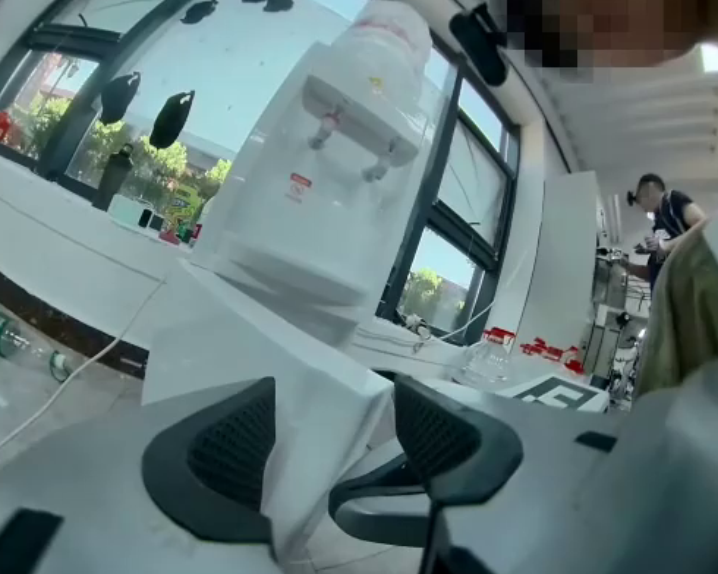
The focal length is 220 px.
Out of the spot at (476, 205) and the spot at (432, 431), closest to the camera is the spot at (432, 431).
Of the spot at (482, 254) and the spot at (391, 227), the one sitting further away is the spot at (482, 254).
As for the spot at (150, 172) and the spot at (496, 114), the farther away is the spot at (496, 114).
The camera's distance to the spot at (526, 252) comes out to 1.44 m.
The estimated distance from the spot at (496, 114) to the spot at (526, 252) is 1.37 m.
